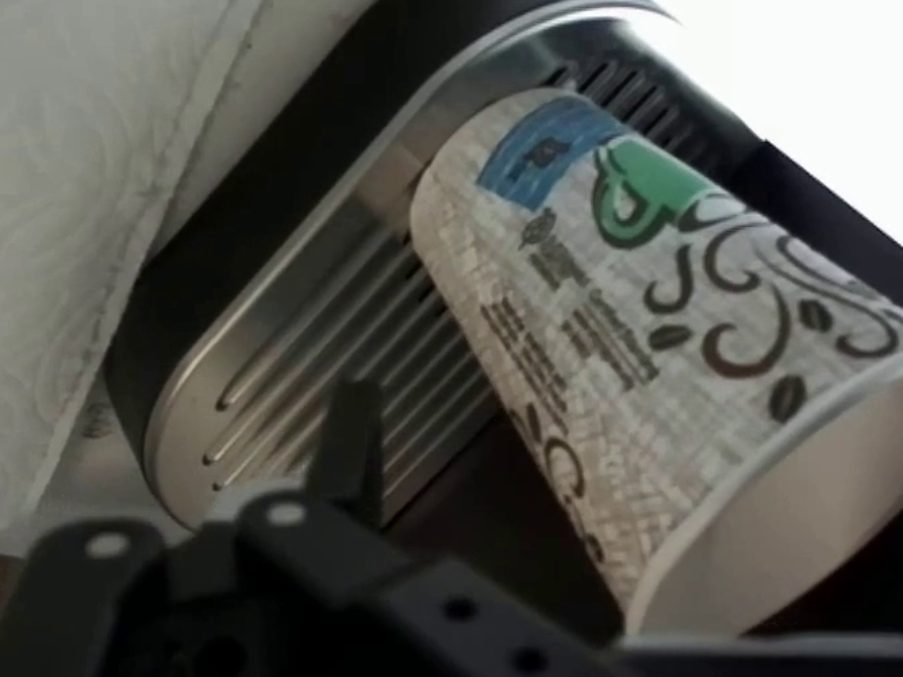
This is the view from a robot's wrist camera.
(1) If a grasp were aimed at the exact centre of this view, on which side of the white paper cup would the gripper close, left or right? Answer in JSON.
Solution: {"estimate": "left"}
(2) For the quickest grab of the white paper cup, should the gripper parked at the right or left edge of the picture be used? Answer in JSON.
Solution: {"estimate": "right"}
